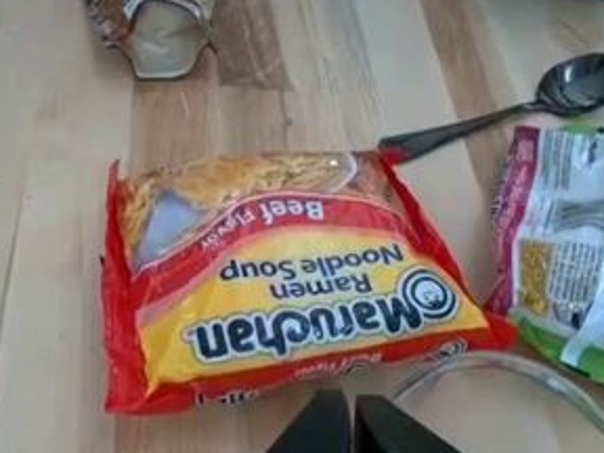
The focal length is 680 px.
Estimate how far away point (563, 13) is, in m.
0.458
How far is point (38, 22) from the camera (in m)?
0.357
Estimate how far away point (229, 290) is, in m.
0.234
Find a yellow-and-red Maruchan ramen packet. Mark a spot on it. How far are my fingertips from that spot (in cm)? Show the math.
Where the fingertips would meet: pixel (355, 420), depth ≈ 10.9 cm
Yellow-and-red Maruchan ramen packet: pixel (282, 277), depth ≈ 24.1 cm
Ahead = object depth − fingertip depth = 24.1 − 10.9 = 13.2 cm
Right of the fingertips ≈ -1.3 cm
Down from the fingertips ≈ -2.8 cm
Straight-line distance = √(ahead² + right² + down²) = √(13.2² + (-1.3)² + (-2.8)²) = 13.6 cm
